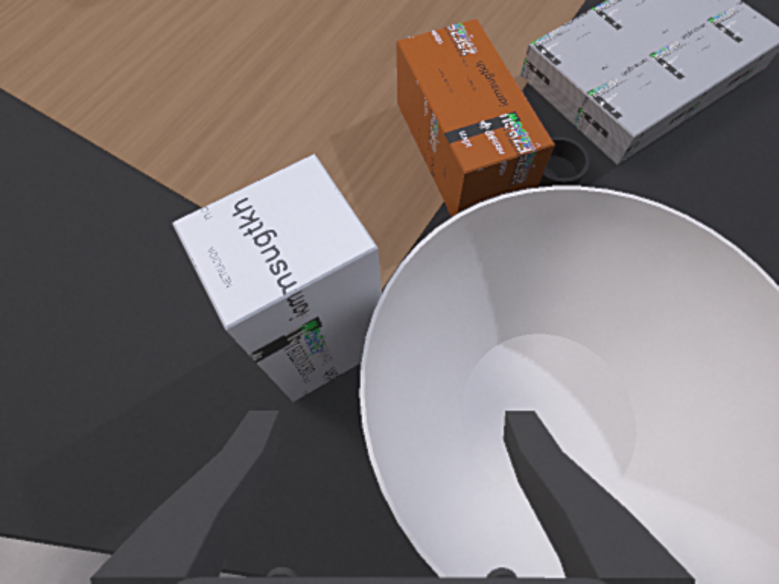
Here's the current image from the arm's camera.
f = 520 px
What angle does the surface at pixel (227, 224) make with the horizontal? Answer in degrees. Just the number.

0

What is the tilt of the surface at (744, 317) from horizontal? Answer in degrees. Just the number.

68

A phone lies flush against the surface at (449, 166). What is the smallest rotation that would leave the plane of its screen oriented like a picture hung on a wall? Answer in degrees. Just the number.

0

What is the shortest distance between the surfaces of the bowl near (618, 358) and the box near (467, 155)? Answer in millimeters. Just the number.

33

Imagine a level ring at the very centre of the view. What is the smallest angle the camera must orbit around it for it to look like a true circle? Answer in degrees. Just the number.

24

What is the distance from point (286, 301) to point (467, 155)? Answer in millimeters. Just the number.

135

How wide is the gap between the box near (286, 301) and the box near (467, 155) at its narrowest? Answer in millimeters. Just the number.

71

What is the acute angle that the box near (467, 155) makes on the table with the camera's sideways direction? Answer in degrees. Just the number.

70

